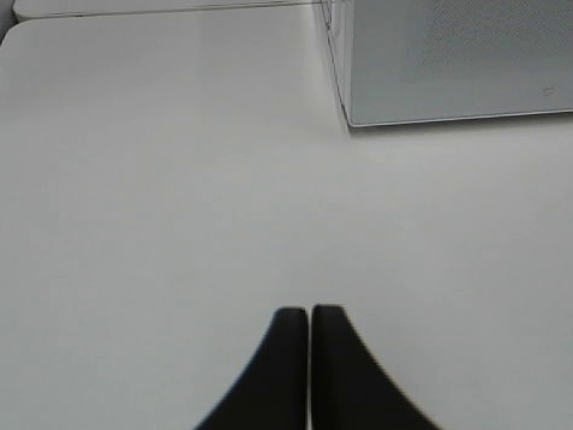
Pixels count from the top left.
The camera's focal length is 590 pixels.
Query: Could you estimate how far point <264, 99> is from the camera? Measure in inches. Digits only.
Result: 23.1
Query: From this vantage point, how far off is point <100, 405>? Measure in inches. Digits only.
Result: 15.3
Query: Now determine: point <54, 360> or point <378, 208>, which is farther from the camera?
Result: point <378, 208>
